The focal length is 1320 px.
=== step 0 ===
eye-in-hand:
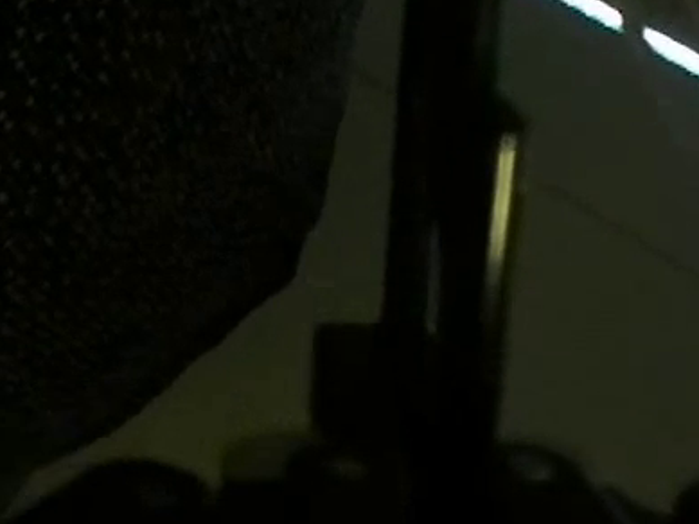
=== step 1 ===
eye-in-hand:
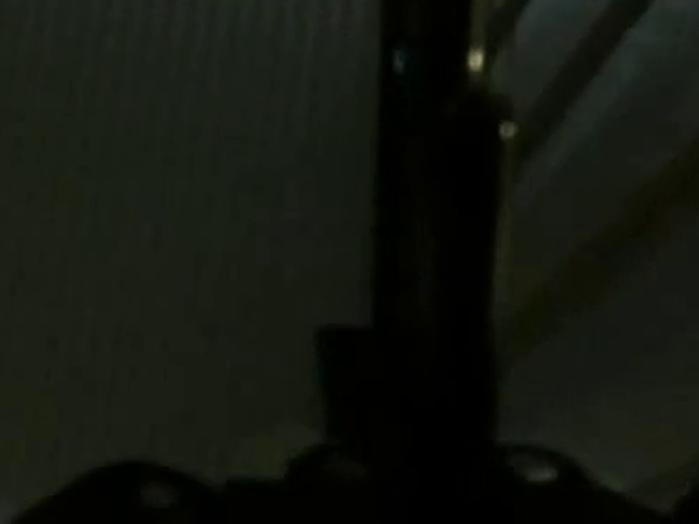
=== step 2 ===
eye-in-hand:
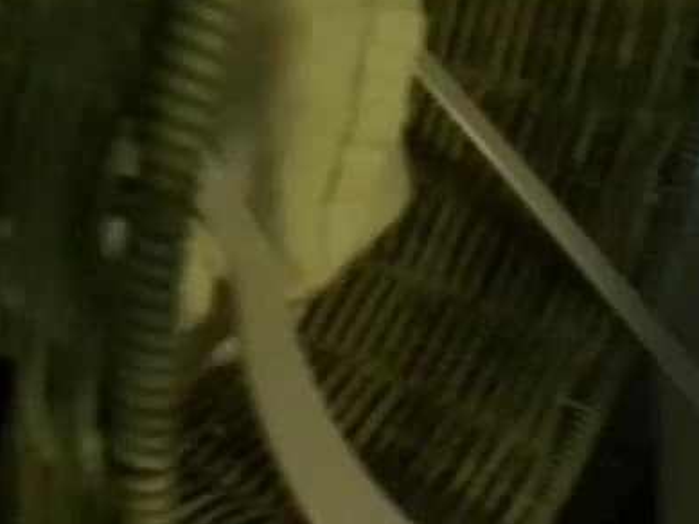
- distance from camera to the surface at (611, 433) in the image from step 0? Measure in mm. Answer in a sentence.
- In camera coordinates, the surface at (611, 433) in the image from step 0 has a depth of 1213 mm.
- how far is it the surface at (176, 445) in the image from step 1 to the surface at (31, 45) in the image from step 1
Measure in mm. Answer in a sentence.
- As the crow flies, the surface at (176, 445) in the image from step 1 to the surface at (31, 45) in the image from step 1 is 395 mm.
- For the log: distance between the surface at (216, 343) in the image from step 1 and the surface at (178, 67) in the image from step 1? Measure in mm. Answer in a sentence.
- The Euclidean distance from the surface at (216, 343) in the image from step 1 to the surface at (178, 67) in the image from step 1 measures 262 mm.
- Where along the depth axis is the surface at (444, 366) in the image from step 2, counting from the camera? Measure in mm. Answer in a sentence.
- The distance between the camera and the surface at (444, 366) in the image from step 2 comes out to 377 mm.
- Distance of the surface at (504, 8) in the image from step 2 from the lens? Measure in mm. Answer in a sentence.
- The surface at (504, 8) in the image from step 2 appears at a camera distance of 386 mm.
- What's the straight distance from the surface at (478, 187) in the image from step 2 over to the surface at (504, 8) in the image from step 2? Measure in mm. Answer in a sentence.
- The surface at (478, 187) in the image from step 2 and the surface at (504, 8) in the image from step 2 sit about 51 mm from each other.
